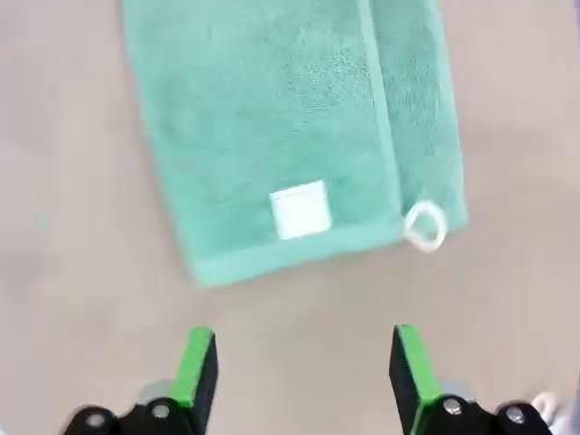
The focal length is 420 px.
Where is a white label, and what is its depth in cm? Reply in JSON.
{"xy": [300, 207], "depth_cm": 27.4}
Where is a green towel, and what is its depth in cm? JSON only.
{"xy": [292, 71], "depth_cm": 24.6}
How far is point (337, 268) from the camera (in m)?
0.291
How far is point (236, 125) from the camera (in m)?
0.255
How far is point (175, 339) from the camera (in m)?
0.304
